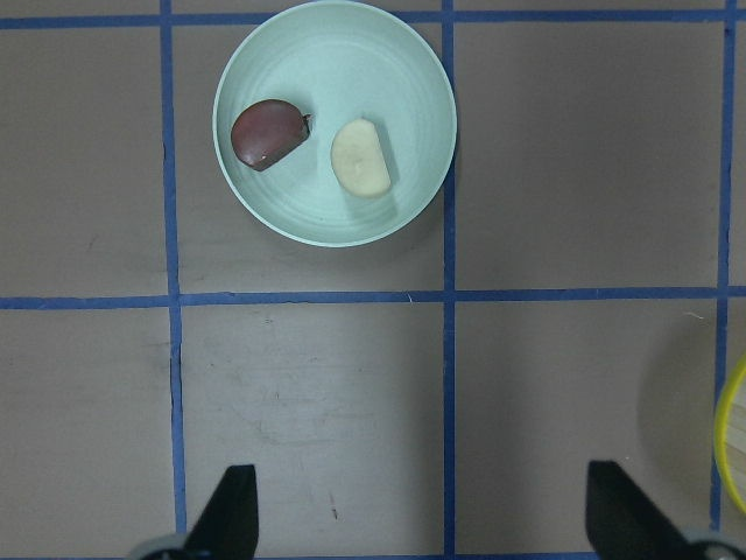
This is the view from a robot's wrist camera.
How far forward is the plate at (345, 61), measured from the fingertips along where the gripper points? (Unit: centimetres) 32.4 cm
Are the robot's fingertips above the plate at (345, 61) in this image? No
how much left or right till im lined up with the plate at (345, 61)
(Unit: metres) Left by 0.039 m
